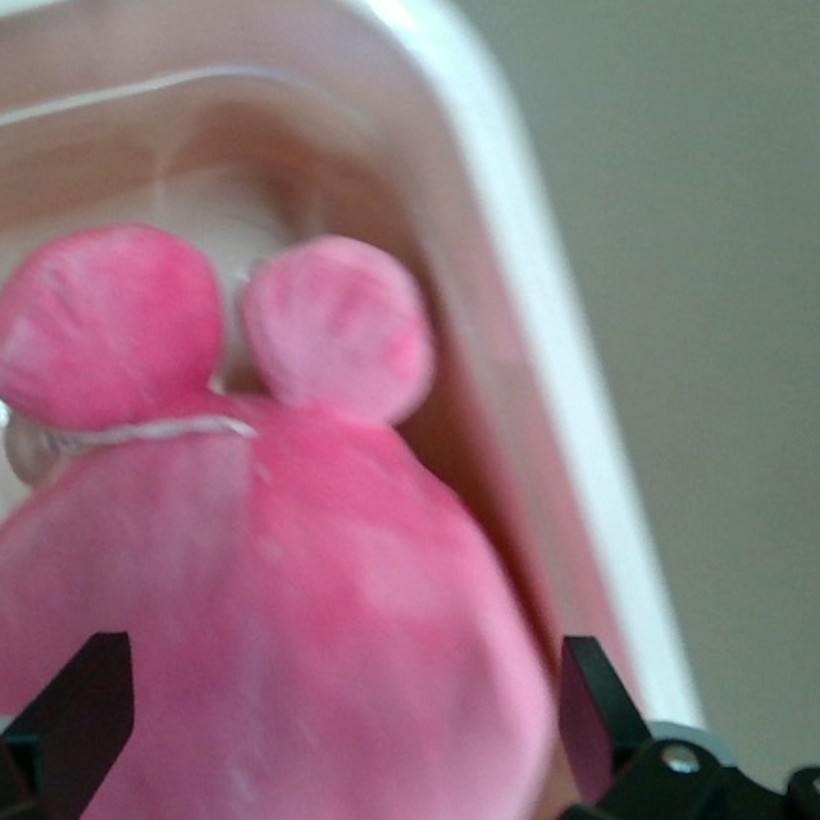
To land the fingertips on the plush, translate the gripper 0.4 centimeters to the left, 1.4 centimeters down and 1.3 centimeters forward.
